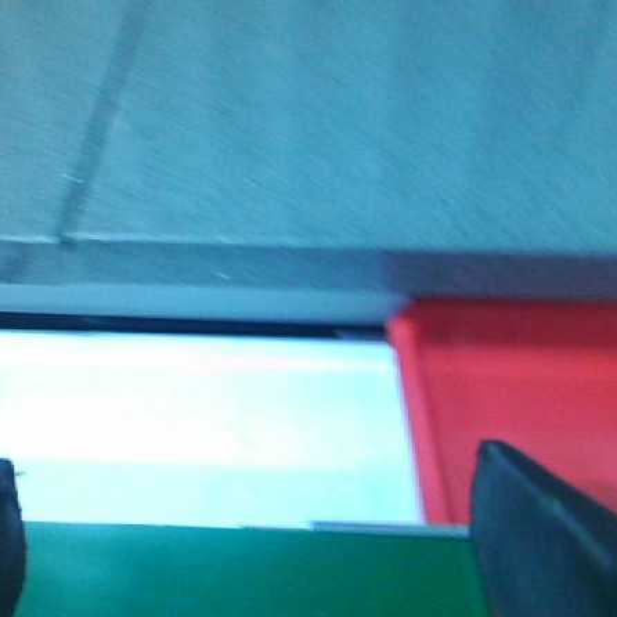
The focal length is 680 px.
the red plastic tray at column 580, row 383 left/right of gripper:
Right
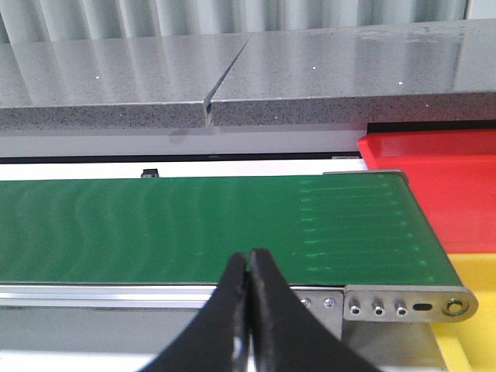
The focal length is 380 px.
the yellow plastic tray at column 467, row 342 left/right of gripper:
Right
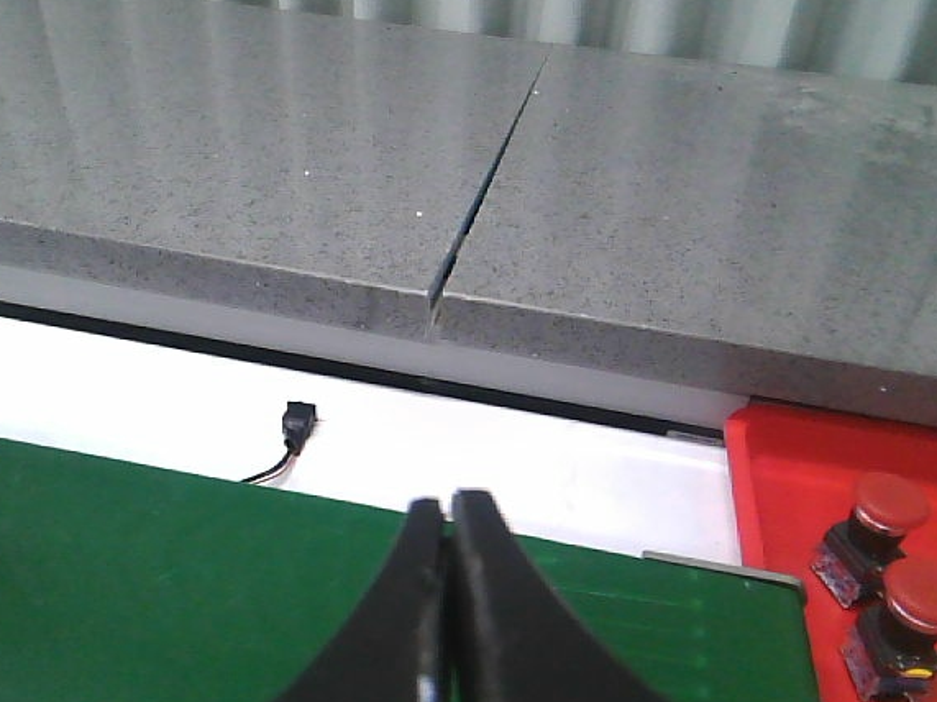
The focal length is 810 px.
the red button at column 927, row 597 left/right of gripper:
Right
